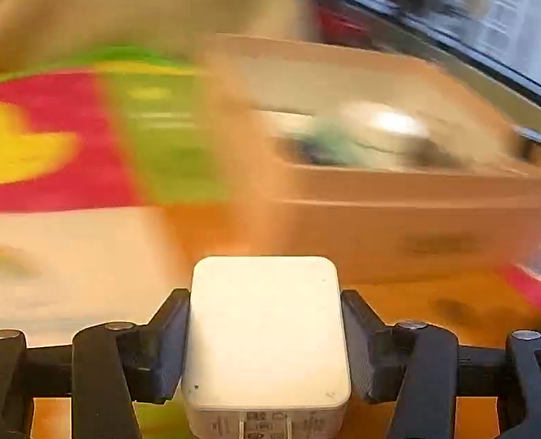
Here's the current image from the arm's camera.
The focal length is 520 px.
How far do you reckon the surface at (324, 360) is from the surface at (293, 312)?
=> approximately 0.6 in
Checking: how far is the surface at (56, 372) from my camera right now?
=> approximately 3.5 in
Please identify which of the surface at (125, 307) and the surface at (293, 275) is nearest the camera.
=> the surface at (293, 275)
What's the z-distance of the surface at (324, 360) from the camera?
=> approximately 4.8 in
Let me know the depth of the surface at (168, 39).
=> approximately 18.8 in
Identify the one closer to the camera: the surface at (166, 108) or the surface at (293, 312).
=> the surface at (293, 312)
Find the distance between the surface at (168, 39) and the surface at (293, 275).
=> approximately 15.7 in
